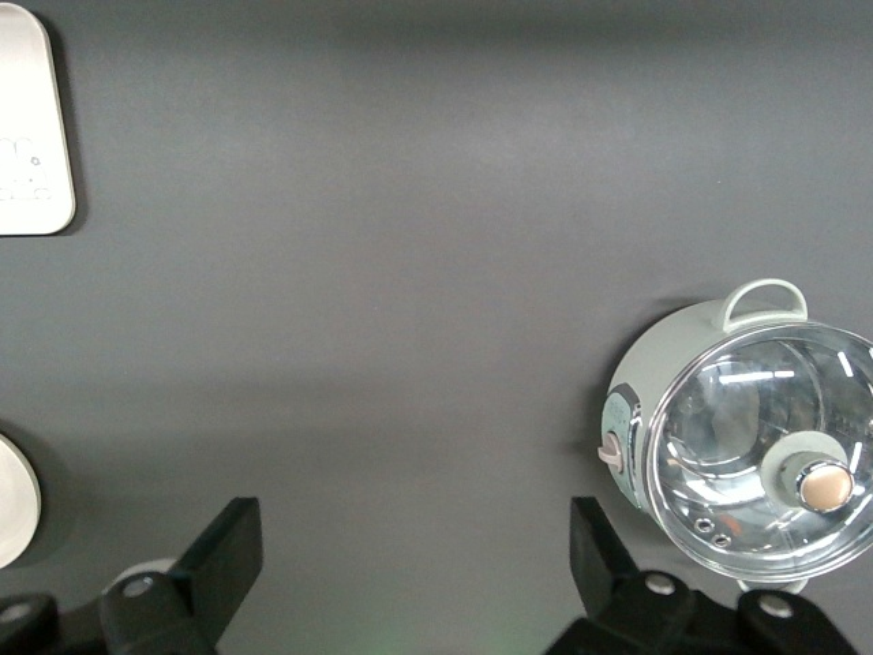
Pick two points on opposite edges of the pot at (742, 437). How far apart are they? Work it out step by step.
Actual span: about 26.3 cm
Edge pixels: (735, 289), (735, 579)
Apparent span = 579 - 289 = 290 px
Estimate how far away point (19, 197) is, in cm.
55.0
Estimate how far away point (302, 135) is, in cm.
53.7
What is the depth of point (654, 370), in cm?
48.5
